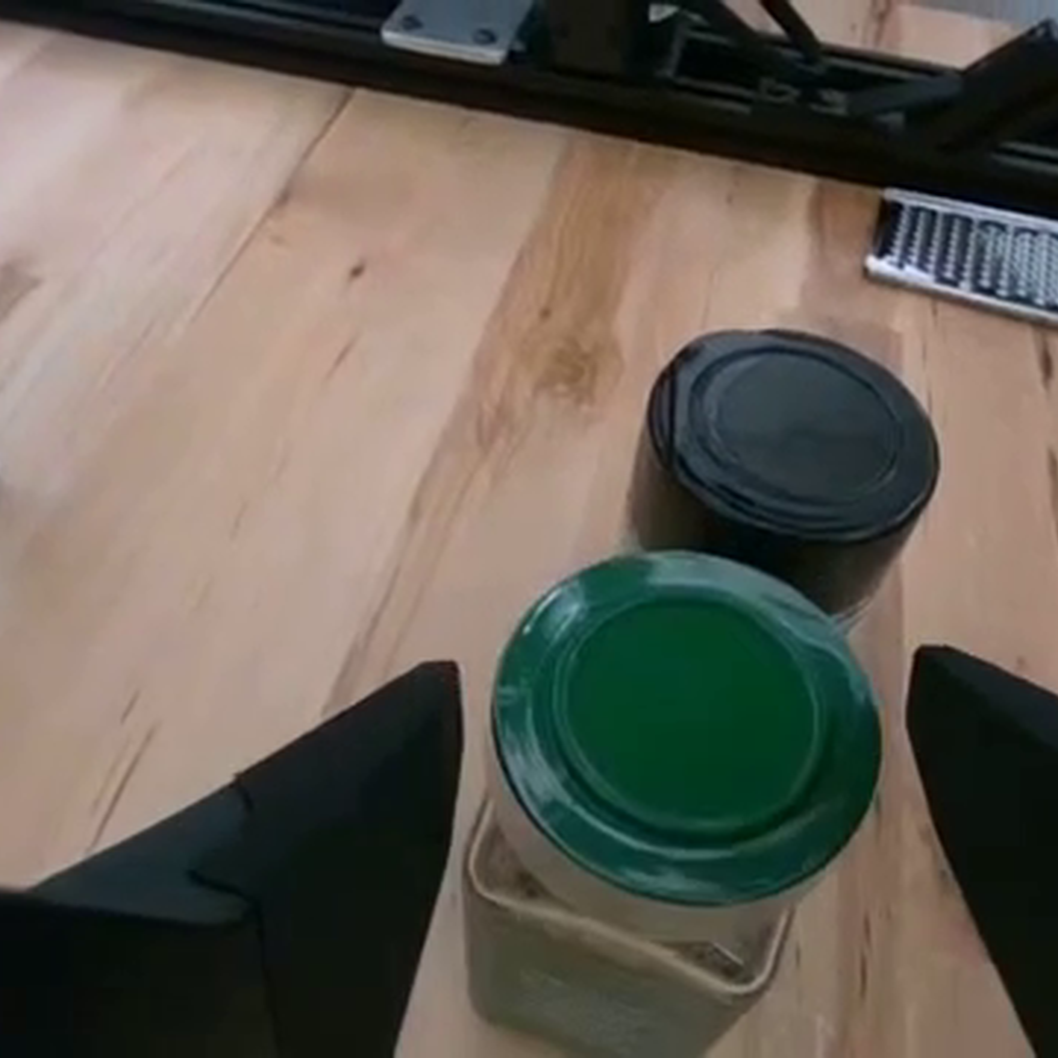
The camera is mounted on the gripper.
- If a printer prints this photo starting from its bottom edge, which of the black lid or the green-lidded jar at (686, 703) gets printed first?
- The green-lidded jar.
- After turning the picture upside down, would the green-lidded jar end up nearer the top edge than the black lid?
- Yes.
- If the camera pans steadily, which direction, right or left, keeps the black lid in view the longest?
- Right.
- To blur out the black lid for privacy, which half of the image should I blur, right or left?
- Right.
